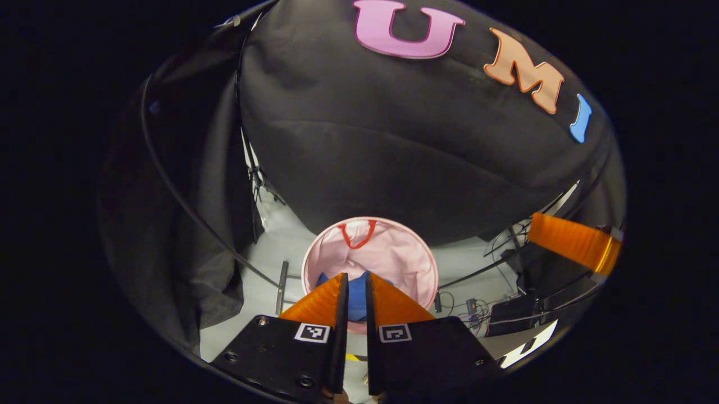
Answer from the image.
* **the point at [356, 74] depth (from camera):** 0.348 m
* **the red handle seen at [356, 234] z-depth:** 0.472 m
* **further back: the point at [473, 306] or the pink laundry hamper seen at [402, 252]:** the point at [473, 306]
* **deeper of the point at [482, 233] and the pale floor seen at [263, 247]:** the pale floor seen at [263, 247]
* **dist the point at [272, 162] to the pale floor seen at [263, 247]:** 0.468 m
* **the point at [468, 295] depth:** 0.696 m
